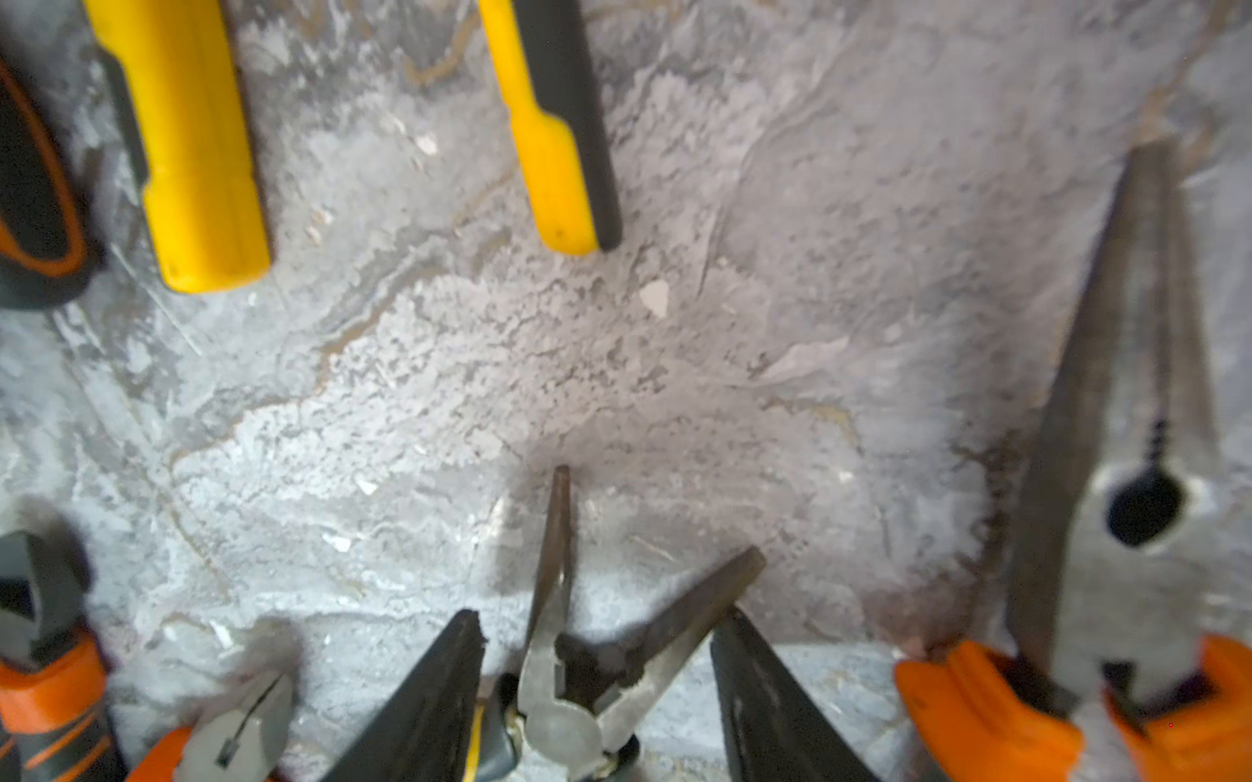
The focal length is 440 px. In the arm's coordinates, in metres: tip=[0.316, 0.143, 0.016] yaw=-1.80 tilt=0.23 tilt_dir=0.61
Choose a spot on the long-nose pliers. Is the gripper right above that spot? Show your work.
Long-nose pliers: pixel (563, 717)
Going straight down, the gripper lands at: (610, 612)
Offset right in the image ≈ -0.008 m
Offset up in the image ≈ -0.018 m
Image right, in the arm's axes = (cos(yaw), sin(yaw)) = (cos(-1.80), sin(-1.80)) = (-0.227, -0.974)
Image up, in the arm's axes = (-sin(yaw), cos(yaw)) = (0.974, -0.227)
Move = offset right × image right + offset up × image up = -0.008 × (-0.227, -0.974) + (-0.018) × (0.974, -0.227) = (-0.016, 0.012) m
Goal = tip + move = (0.316, 0.143) + (-0.016, 0.012) = (0.300, 0.155) m
Length of the move = √((-0.016)² + 0.012²) = 0.02000 m
Lined up (within 0.02 m)? 0.02000 ≥ 0.02, so no
